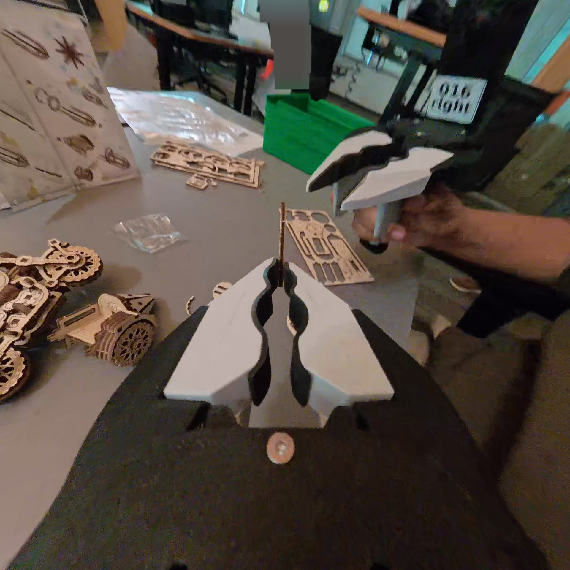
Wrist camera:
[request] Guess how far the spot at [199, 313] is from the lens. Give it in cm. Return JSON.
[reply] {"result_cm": 9.2}
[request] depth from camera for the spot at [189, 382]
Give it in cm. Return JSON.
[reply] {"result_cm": 6.7}
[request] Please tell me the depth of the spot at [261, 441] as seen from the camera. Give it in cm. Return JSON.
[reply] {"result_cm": 5.1}
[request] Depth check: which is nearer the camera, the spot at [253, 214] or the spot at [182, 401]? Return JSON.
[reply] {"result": "spot at [182, 401]"}
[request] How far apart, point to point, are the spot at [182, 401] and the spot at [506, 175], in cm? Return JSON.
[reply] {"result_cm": 470.3}
